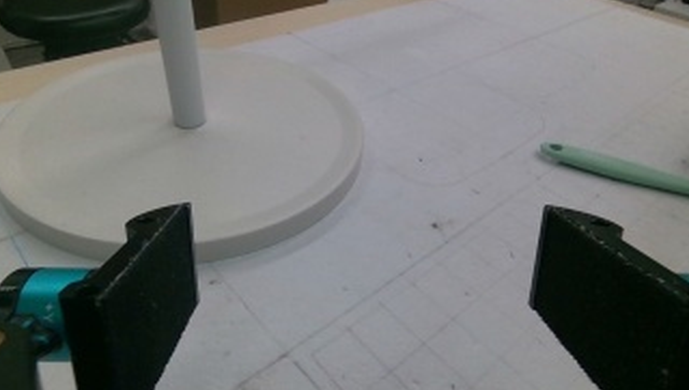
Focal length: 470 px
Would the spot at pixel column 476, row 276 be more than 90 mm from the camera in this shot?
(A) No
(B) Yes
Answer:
B
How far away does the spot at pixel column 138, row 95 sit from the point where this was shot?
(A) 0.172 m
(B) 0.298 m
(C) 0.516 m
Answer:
B
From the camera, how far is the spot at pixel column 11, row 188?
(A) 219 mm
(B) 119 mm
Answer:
A
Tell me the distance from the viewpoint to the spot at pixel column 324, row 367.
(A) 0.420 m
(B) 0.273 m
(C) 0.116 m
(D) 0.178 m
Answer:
D
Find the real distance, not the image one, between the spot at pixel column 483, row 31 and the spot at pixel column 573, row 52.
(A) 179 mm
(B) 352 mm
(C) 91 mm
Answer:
C
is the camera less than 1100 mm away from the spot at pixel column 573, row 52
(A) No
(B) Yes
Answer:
B
